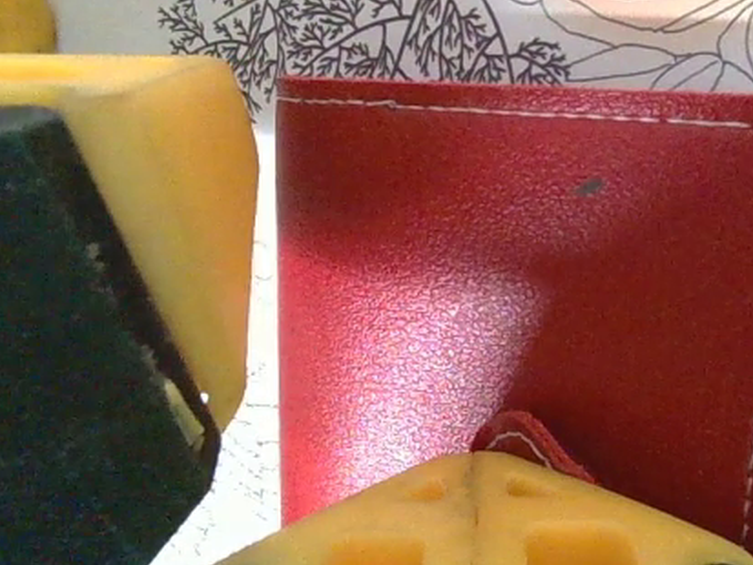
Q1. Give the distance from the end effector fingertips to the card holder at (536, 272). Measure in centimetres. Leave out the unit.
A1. 3.1

